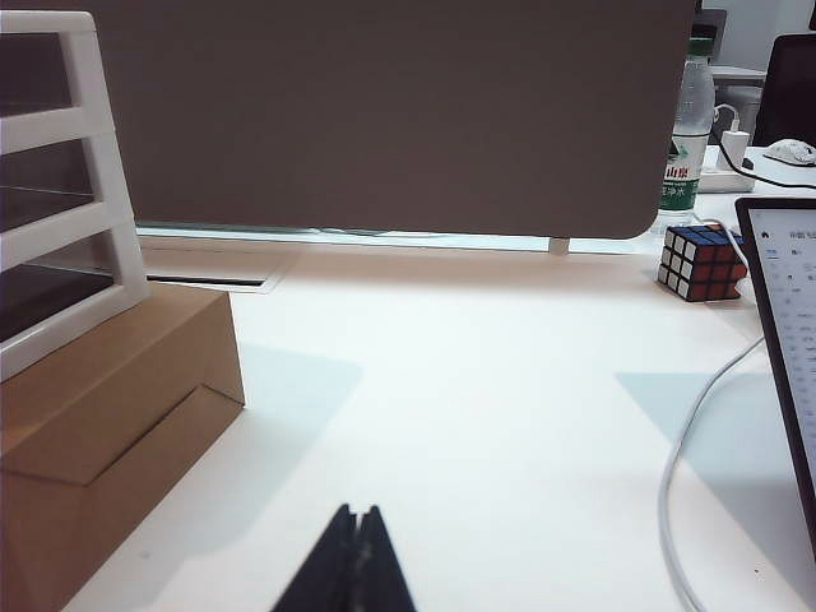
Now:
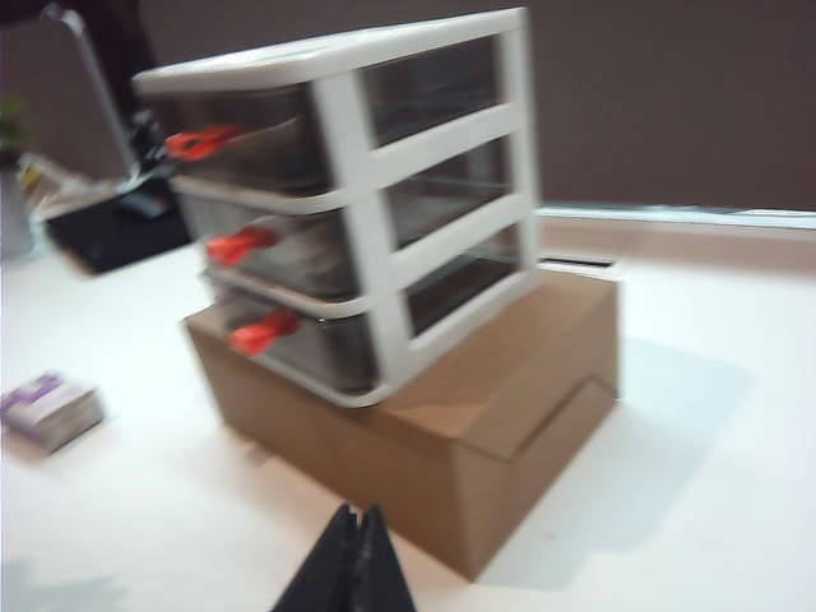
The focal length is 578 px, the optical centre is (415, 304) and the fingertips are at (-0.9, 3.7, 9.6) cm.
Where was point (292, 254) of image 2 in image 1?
out of view
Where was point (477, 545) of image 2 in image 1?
[43, 583]
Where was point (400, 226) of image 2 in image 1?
out of view
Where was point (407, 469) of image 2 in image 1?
out of view
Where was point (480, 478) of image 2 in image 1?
[41, 507]
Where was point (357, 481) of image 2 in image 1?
out of view
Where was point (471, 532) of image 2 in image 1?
[30, 570]
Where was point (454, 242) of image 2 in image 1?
[8, 253]
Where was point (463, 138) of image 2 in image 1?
[15, 137]
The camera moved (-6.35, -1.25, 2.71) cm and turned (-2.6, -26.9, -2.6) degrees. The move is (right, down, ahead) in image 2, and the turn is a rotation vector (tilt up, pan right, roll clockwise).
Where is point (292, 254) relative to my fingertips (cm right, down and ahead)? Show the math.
In image 1: out of view, so can't triangulate
Depth by eye ≈ 26.9 cm
Right of the camera = (x − centre x) × depth ÷ focal length = (292 − 415) × 26.9 ÷ 578 = -5.7 cm
Down from the camera = (y − centre y) × depth ÷ focal length = (254 − 304) × 26.9 ÷ 578 = -2.3 cm
Offset = (right, down, depth) − fingertips = (-5.7, -2.3, 26.9) − (-0.9, 3.7, 9.6) = (-4.8, -6.0, 17.3) cm
Would the fingertips close on that exact spot? no
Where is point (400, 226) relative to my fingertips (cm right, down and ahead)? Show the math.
In image 1: out of view, so can't triangulate
Depth by eye ≈ 27.5 cm
Right of the camera = (x − centre x) × depth ÷ focal length = (400 − 415) × 27.5 ÷ 578 = -0.7 cm
Down from the camera = (y − centre y) × depth ÷ focal length = (226 − 304) × 27.5 ÷ 578 = -3.7 cm
Offset = (right, down, depth) − fingertips = (-0.7, -3.7, 27.5) − (-0.9, 3.7, 9.6) = (0.2, -7.4, 17.9) cm
Would the fingertips close on that exact spot? no
